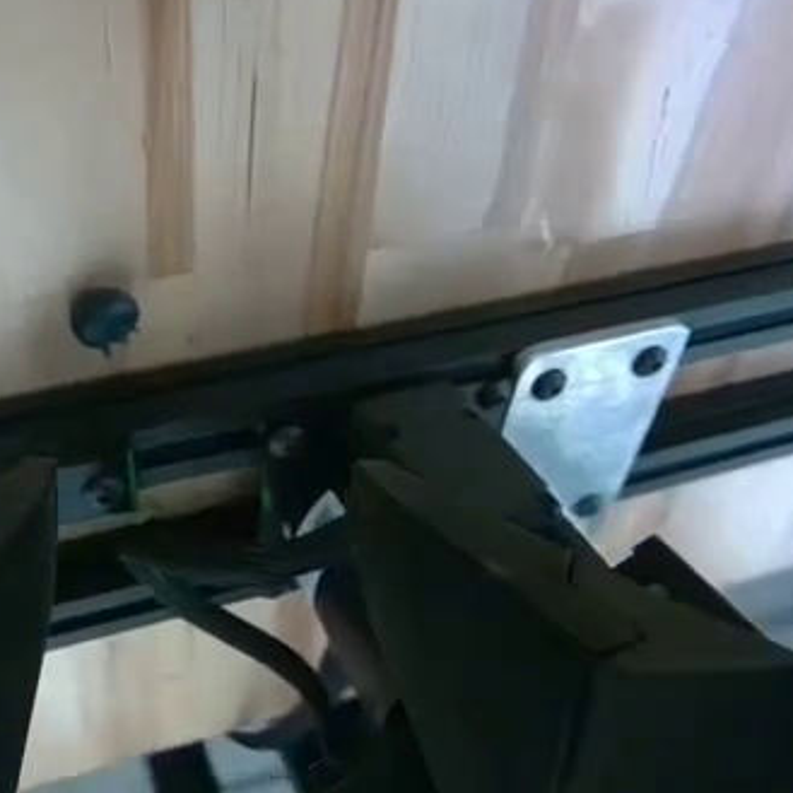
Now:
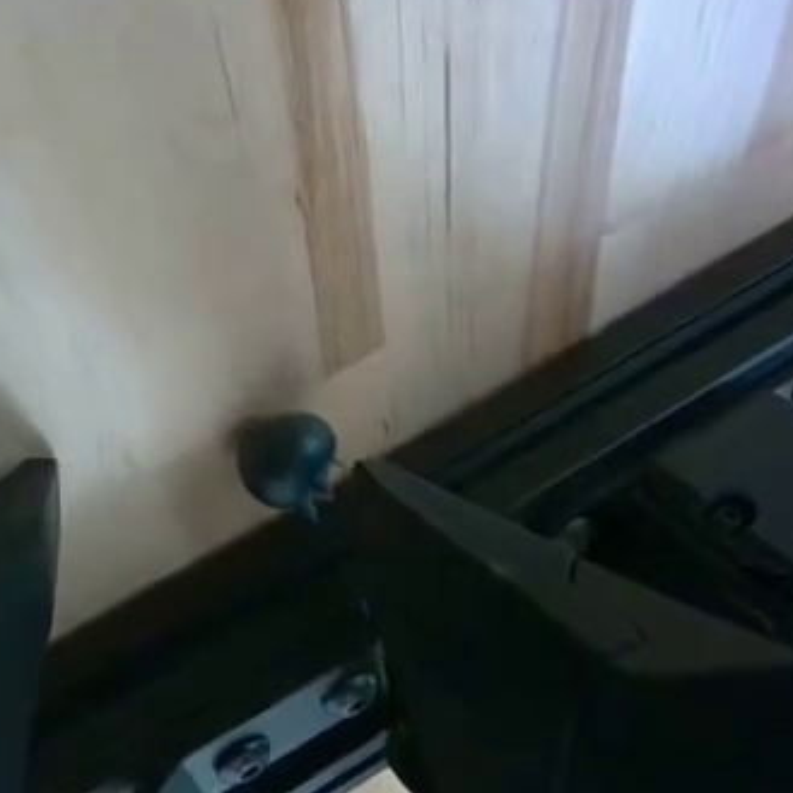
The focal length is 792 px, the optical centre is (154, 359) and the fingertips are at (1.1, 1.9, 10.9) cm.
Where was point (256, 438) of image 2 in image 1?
[85, 295]
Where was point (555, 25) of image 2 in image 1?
[331, 85]
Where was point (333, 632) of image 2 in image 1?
[102, 442]
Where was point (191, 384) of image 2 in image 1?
[51, 247]
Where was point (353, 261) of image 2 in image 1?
[176, 201]
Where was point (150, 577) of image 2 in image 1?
[0, 386]
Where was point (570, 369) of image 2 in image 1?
[328, 339]
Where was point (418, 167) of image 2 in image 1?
[229, 149]
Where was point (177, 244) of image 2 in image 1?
[59, 143]
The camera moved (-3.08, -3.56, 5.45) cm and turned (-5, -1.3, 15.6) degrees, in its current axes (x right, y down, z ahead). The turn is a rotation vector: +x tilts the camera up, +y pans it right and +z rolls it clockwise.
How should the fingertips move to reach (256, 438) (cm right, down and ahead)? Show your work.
Match in image 1: (85, 295)
Lens distortion: small
With the camera's turn undone = (85, 295) rotated by (5, 1.3, -15.6) degrees = (78, 245)
Disparity in y = 245 − 438 = -193 px
Pixels from centre = 245 − 359 = -114 px
Depth = (focal length × move down − pixels from centre × move ahead) ÷ disparity = (792 × (-3.56) − (-114) × 5.45) ÷ (-193) = (-2819.52 − (-621.3)) ÷ (-193) = -2198.22 ÷ (-193) = 11.4 cm
Right of the camera = (x − centre x) × depth ÷ focal length = (256 − 154) × 11.4 ÷ 792 = 1.5 cm
Down from the camera = (y − centre y) × depth ÷ focal length = (438 − 359) × 11.4 ÷ 792 = 1.1 cm
From the fingertips = (right, down, depth) − fingertips = (1.5, 1.1, 11.4) − (1.1, 1.9, 10.9) = (0.4, -0.8, 0.5) cm
If I closed now, would that point be between the fingertips? maybe
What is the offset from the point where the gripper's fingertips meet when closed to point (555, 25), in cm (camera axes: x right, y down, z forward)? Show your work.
Match in image 1: (331, 85)
Lens distortion: small
With the camera's turn undone = (331, 85) rotated by (5, 1.3, -15.6) degrees = (263, -38)
Disparity in x = 263 − 555 = -292 px
Pixels from centre = 263 − 154 = 109 px
Depth = (focal length × move right − pixels from centre × move ahead) ÷ disparity = (792 × (-3.08) − 109 × 5.45) ÷ (-292) = (-2439.36 − 594.05) ÷ (-292) = -3033.41 ÷ (-292) = 10.4 cm
Right of the camera = (x − centre x) × depth ÷ focal length = (555 − 154) × 10.4 ÷ 792 = 5.3 cm
Down from the camera = (y − centre y) × depth ÷ focal length = (25 − 359) × 10.4 ÷ 792 = -4.4 cm
From the fingertips = (right, down, depth) − fingertips = (5.3, -4.4, 10.4) − (1.1, 1.9, 10.9) = (4.2, -6.3, -0.5) cm
If I closed now, would that point be between the fingertips? no
